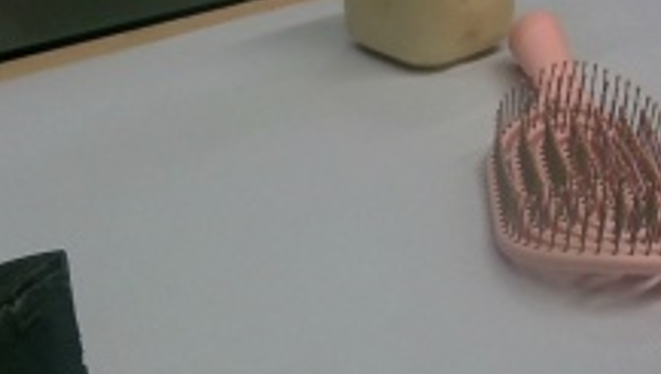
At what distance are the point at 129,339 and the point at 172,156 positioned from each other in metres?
0.125

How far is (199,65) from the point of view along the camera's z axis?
16.48 inches

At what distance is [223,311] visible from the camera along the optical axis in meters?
0.220

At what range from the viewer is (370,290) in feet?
0.742

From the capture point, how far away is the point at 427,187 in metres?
0.282

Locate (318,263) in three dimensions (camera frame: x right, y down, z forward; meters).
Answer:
(-0.004, 0.028, 0.241)

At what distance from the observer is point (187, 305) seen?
0.733ft

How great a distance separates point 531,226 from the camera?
0.234 m

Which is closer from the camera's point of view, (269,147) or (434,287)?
(434,287)

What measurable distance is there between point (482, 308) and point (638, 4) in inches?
14.11

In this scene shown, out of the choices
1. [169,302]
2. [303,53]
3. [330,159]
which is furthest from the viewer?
[303,53]

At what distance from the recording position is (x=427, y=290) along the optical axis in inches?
8.85

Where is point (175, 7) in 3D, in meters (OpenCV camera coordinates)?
(-0.442, -0.507, 1.954)

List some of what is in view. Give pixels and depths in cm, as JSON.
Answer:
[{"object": "hairbrush", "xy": [595, 180], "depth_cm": 25.4}]

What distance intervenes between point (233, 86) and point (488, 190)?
0.177m

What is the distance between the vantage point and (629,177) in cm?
25.2

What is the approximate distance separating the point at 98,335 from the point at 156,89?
0.679ft

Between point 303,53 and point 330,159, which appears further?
point 303,53
